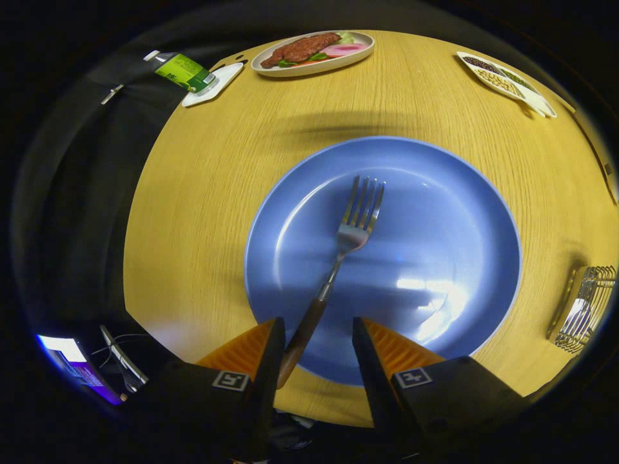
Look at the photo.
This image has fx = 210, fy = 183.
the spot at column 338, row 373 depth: 0.127 meters
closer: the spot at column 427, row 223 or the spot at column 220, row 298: The spot at column 427, row 223
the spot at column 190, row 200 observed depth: 0.241 meters
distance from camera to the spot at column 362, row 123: 0.178 meters
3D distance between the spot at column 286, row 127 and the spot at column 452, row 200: 0.185 meters
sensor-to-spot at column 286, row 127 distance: 0.207 meters
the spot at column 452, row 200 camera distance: 0.133 meters
